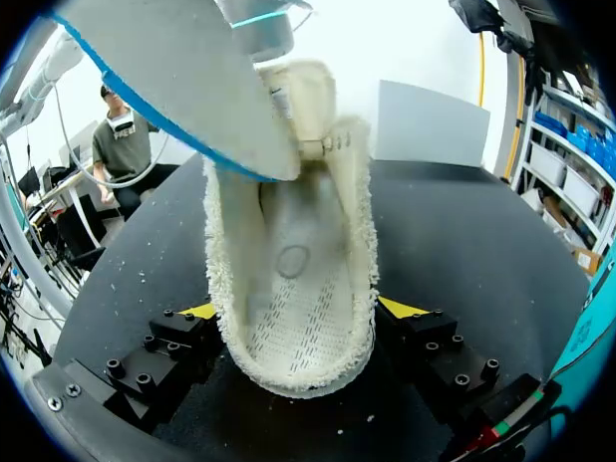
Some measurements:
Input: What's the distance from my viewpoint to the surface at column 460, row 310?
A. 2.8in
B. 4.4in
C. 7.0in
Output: B.
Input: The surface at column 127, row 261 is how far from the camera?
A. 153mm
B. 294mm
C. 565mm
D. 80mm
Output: A.
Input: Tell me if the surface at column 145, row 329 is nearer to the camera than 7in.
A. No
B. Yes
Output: B.
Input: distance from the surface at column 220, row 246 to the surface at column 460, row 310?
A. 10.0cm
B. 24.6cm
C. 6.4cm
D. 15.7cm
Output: D.
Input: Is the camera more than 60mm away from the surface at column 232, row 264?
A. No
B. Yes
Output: B.
